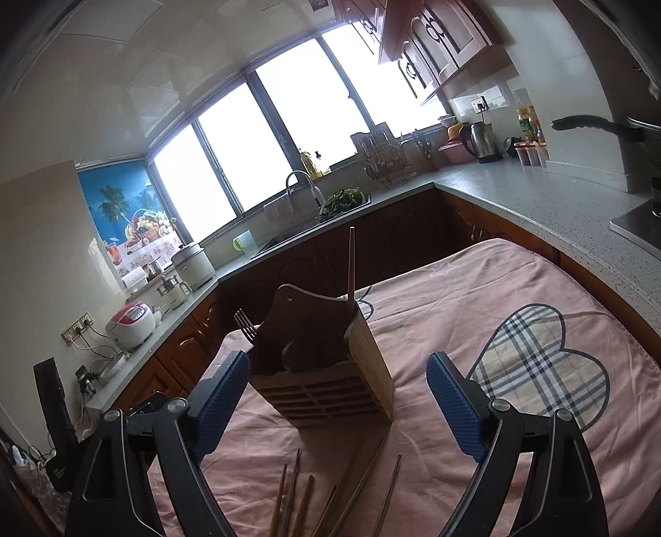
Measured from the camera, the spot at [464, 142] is 1.10 m away.
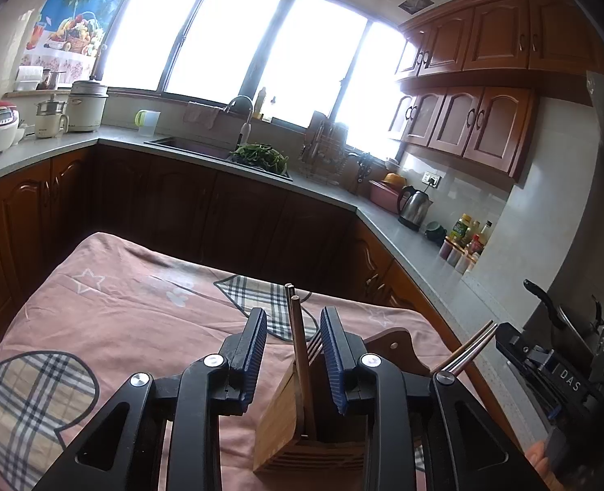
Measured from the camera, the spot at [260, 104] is 1.45 m away.
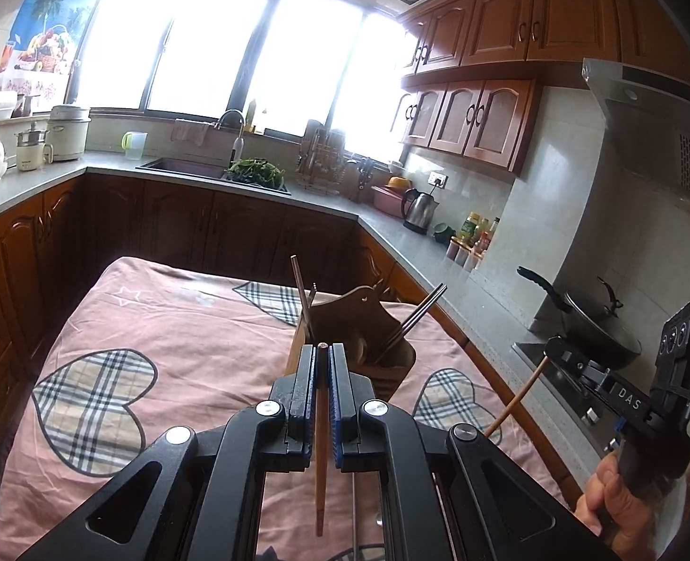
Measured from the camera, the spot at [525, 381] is 0.53 m away.
